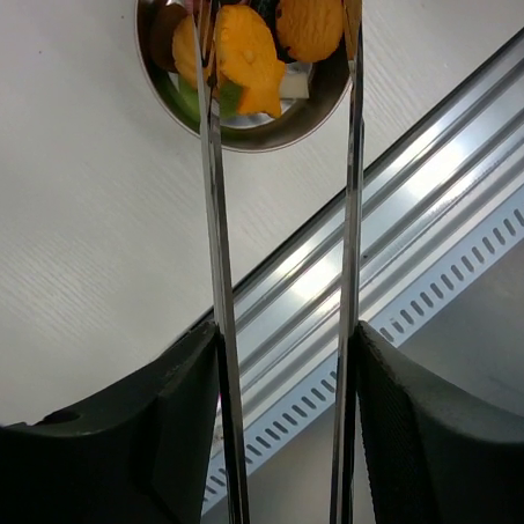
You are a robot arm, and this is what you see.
Need to know: does aligning with the round orange cookie at (307, 19) require a leftward move of the jaws?
A) No
B) Yes
A)
In the approach direction, what's the distance between the fingertips and the round orange cookie at (307, 19)?
A) 7.3 in
B) 4.0 in
A)
